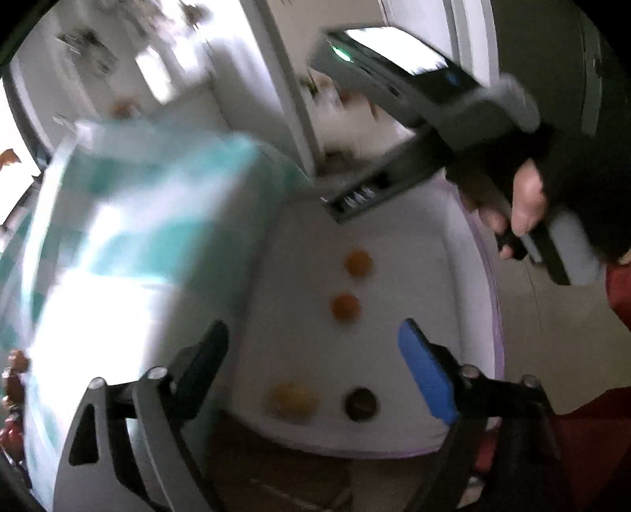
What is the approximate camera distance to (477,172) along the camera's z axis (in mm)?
96

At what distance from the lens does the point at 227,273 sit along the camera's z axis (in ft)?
0.557

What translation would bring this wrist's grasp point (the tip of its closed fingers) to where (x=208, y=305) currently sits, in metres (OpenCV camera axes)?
(-0.068, -0.005, 0.014)

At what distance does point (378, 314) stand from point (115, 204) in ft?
1.301

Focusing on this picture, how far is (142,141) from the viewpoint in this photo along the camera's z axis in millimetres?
246

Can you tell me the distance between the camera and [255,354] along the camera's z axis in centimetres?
26.1

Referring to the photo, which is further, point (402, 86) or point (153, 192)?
point (153, 192)

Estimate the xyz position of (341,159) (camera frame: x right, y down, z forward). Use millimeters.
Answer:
(175, -641, 1464)

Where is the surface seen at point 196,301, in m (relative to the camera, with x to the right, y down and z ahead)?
(-0.072, 0.026, 0.135)

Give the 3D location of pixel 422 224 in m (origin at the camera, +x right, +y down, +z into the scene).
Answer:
(0.180, -0.059, 0.376)

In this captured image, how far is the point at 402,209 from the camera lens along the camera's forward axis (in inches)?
14.41

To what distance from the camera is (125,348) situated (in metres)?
0.107

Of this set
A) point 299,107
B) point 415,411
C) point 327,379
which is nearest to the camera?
point 415,411

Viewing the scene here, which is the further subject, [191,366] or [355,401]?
[355,401]

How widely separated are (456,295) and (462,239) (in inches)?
3.27

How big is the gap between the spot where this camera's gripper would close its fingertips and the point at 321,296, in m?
0.253

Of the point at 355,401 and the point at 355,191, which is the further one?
the point at 355,401

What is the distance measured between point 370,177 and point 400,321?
250 millimetres

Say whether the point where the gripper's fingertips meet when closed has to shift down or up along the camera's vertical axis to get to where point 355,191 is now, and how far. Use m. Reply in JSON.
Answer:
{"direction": "up", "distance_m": 0.077}

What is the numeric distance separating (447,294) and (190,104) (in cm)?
117.4

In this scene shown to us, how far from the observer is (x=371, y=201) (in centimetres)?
14.1

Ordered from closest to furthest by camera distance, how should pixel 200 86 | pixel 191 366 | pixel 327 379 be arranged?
pixel 191 366, pixel 327 379, pixel 200 86

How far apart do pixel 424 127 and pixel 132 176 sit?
1.125 ft

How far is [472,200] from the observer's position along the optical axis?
128mm

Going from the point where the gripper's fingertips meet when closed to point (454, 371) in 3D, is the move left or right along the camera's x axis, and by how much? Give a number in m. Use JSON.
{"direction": "right", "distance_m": 0.049}

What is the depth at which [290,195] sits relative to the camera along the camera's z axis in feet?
1.193

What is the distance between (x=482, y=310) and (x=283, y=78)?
126.1 centimetres
